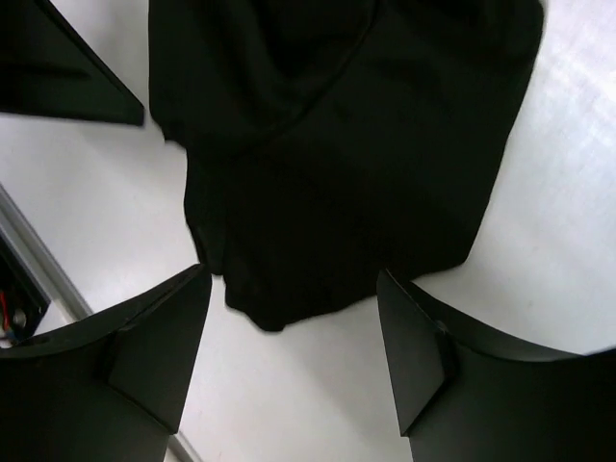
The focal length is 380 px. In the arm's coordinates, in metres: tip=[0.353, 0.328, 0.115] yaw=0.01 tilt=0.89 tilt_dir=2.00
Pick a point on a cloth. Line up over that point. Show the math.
Cloth: pixel (388, 187)
Going straight down, the gripper lands at: (363, 252)
Error right in the image ≈ 0.016 m
Error up in the image ≈ 0.039 m
Image right, in the arm's axes = (cos(yaw), sin(yaw)) = (cos(0.01), sin(0.01)) = (1.000, 0.010)
Image up, in the arm's axes = (-sin(yaw), cos(yaw)) = (-0.010, 1.000)
Move = error right · image right + error up · image up = 0.016 · (1.000, 0.010) + 0.039 · (-0.010, 1.000) = (0.016, 0.039) m
Target = tip + move = (0.353, 0.328) + (0.016, 0.039) = (0.369, 0.367) m
Distance to move = √(0.016² + 0.039²) = 0.042 m
Already lined up (within 0.02 m)? 0.042 ≥ 0.02, so no
